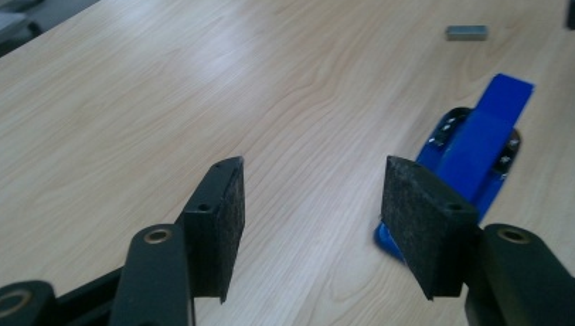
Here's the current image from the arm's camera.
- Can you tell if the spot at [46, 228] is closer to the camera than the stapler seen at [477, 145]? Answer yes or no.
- no
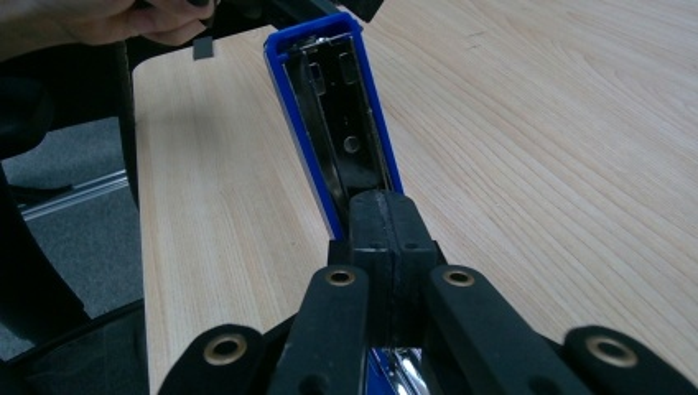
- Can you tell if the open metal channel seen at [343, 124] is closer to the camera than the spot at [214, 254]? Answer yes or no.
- yes
